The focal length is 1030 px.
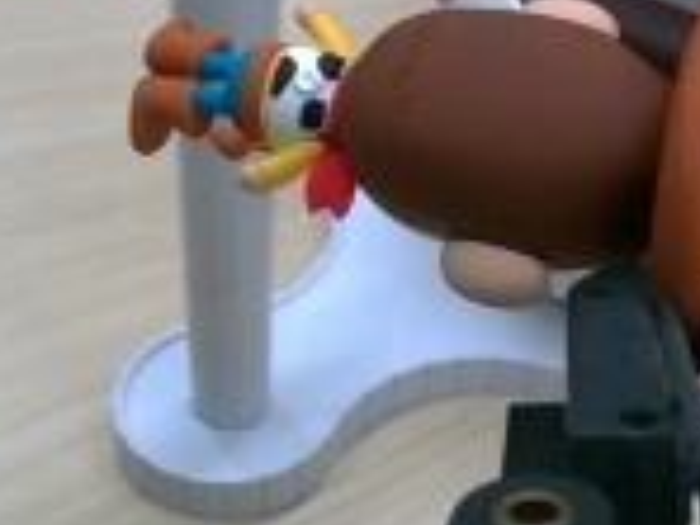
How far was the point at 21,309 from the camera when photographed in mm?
323

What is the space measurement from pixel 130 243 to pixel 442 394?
4.45 inches

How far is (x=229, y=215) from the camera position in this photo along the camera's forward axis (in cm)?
23.4

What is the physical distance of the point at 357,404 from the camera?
0.284 m

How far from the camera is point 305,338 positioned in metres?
0.300

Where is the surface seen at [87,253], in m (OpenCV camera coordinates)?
(-0.078, -0.003, 0.342)

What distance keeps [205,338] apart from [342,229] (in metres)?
0.086

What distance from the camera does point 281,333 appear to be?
0.302m

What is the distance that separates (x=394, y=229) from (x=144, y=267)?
3.04 inches

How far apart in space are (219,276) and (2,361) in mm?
92

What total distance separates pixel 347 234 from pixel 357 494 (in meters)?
0.090

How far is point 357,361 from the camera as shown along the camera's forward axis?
0.966 feet

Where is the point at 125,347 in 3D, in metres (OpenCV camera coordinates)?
(-0.061, 0.024, 0.314)

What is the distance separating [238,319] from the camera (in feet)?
0.837

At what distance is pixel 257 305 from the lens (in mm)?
254

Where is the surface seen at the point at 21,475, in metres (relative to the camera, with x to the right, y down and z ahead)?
(-0.079, 0.053, 0.280)

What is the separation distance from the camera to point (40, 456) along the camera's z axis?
284 mm

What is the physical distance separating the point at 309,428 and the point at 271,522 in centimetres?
2.5
